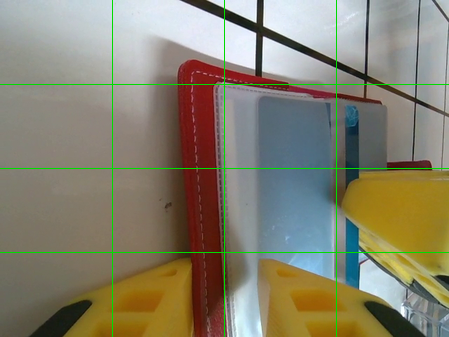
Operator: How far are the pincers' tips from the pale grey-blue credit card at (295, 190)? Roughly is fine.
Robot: My estimate: 4 centimetres.
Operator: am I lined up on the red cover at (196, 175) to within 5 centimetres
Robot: yes
